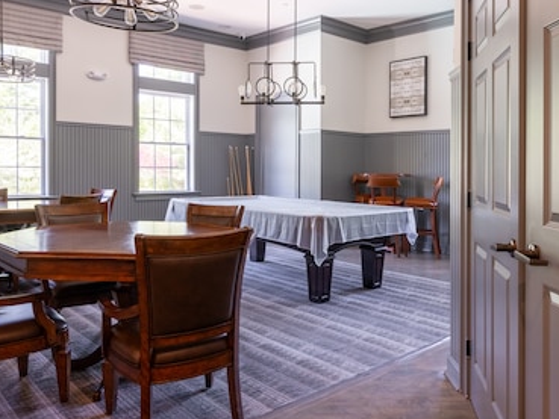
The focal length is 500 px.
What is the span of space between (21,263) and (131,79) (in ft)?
17.1

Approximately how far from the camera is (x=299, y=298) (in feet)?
14.3

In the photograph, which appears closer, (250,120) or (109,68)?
(109,68)

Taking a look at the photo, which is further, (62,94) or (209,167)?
(209,167)

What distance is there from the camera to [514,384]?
1.68 metres

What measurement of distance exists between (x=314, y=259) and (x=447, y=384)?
156cm

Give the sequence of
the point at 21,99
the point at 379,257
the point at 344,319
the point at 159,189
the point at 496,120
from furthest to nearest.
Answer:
the point at 159,189 → the point at 21,99 → the point at 379,257 → the point at 344,319 → the point at 496,120

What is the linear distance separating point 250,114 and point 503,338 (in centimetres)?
678

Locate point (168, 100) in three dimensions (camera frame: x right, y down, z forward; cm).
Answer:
(-164, -161, 727)

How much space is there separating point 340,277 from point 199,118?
364cm

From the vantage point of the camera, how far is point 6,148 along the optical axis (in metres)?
5.78

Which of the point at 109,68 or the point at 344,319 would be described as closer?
the point at 344,319

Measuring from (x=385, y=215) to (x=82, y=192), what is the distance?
13.1 feet

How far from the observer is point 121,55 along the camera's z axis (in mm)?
6589

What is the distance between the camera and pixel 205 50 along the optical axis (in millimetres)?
7567

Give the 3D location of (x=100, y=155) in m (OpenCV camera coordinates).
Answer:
(-2.37, -0.72, 6.49)

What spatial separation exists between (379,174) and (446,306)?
10.2ft

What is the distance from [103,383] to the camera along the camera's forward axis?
2245mm

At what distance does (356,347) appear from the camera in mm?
3210

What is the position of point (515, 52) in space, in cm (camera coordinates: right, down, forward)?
(73, -49, 159)

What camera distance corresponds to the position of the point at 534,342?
153 cm

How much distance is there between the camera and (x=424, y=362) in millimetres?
2992

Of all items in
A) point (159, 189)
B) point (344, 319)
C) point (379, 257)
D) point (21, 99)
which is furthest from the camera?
point (159, 189)
